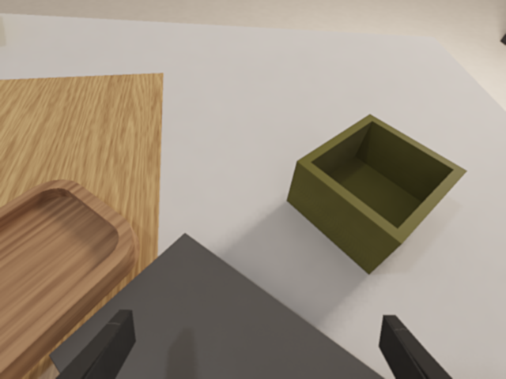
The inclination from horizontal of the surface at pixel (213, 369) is 10°.
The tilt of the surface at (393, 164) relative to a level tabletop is 90°.
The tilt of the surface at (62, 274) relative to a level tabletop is 0°.
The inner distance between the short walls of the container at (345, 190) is 0.066 m.
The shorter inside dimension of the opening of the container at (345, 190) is 0.059 m.
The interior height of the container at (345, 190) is 0.035 m.
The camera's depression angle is 52°.
